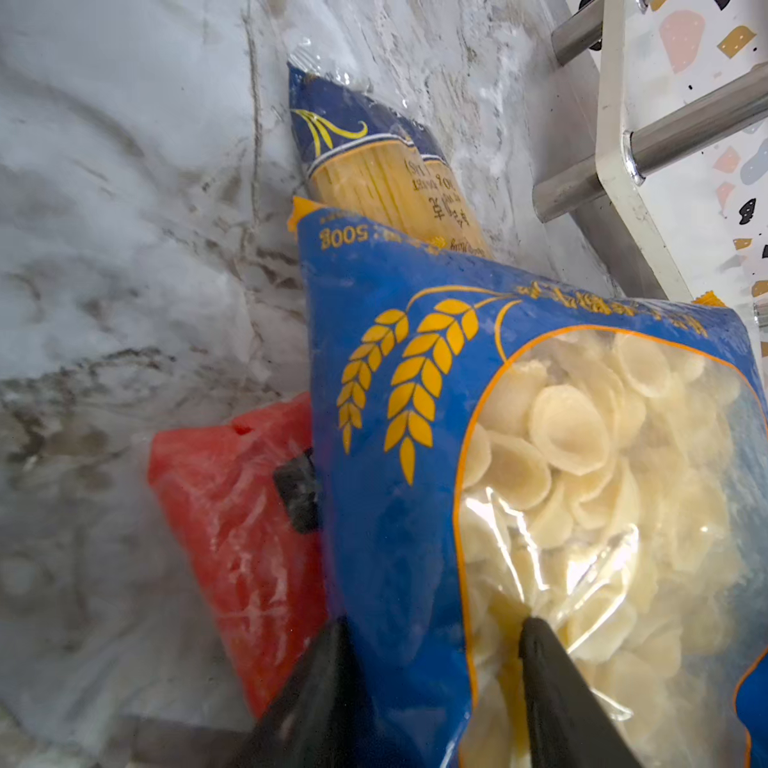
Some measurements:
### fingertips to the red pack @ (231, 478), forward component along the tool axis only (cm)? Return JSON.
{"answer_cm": 2.8}

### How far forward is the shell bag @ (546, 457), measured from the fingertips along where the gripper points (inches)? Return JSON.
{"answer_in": 0.8}

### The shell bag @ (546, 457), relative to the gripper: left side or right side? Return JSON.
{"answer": "right"}

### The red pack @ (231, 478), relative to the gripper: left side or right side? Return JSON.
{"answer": "left"}

